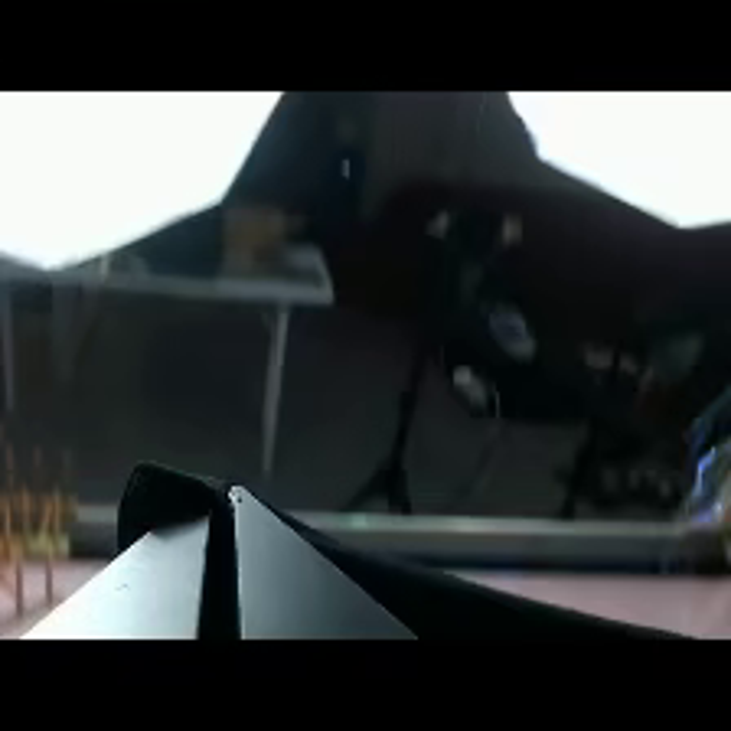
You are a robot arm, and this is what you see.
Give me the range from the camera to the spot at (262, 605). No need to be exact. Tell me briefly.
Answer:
The estimated depth of the spot at (262, 605) from the camera is 11 cm.
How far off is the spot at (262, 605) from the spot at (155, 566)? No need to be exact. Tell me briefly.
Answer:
The distance separating the spot at (155, 566) and the spot at (262, 605) is roughly 2 cm.
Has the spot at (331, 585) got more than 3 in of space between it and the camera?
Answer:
Yes
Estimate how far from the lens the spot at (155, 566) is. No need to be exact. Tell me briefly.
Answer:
In this image, the depth of the spot at (155, 566) is roughly 12 cm.
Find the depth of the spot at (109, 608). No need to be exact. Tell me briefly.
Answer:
The spot at (109, 608) appears at a camera distance of 10 cm.
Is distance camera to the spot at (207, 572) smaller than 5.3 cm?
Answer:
No
